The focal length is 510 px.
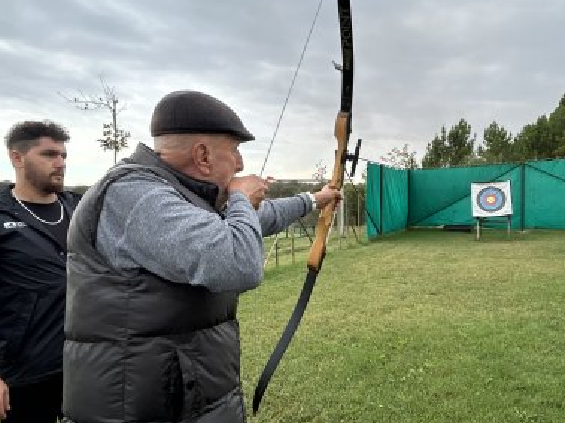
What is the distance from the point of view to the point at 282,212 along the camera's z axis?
187 cm

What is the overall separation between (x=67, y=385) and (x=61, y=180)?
104 cm

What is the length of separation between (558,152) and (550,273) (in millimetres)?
19187

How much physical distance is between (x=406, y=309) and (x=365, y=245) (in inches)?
244

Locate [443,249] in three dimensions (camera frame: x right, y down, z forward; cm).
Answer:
(307, 72, 949)

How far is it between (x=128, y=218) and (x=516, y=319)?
3.98 meters

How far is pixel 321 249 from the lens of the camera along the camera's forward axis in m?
2.16

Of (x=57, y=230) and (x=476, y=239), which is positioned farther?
(x=476, y=239)

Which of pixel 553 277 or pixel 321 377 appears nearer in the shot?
pixel 321 377

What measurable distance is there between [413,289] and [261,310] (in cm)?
180

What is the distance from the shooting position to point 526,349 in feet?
11.1

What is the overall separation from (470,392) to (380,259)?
18.4 feet

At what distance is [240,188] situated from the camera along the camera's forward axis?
1170mm

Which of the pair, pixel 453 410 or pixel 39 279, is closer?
pixel 39 279

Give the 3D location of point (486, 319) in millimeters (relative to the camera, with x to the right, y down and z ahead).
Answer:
(1733, 916, 4210)

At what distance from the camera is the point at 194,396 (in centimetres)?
108

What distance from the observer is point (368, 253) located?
922 centimetres

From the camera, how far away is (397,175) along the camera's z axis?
44.0 feet

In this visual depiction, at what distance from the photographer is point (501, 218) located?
13029 millimetres

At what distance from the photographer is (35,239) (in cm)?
181

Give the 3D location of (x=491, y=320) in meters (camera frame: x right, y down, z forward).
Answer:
(1.75, 0.92, 4.15)

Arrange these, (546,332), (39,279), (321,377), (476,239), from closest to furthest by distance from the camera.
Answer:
(39,279) < (321,377) < (546,332) < (476,239)

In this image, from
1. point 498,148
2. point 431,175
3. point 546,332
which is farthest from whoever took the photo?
point 498,148
